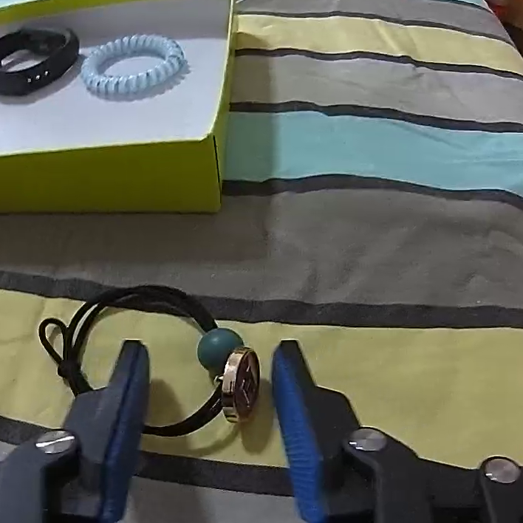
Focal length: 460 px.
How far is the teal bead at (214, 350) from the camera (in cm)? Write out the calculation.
Real span ≈ 1.3 cm
Edges: (202, 365), (231, 330)
Span in pixels = √((231 − 202)² + (365 − 330)²) = 45 px
Distance = focal length × real span ÷ span in pixels = 460 × 1.3 ÷ 45 = 13.3 cm
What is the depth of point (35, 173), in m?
0.150
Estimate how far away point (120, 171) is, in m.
0.147
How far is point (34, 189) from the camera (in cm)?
15.7
